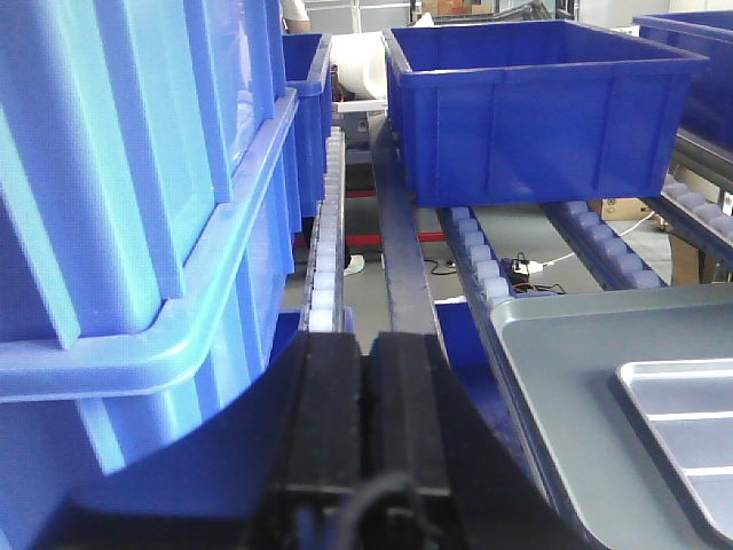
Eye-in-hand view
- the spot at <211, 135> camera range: 11.2 in.
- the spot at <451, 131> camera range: 26.2 in.
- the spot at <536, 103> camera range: 25.7 in.
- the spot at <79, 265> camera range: 7.3 in.
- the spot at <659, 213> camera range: 29.8 in.
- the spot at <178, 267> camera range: 8.5 in.
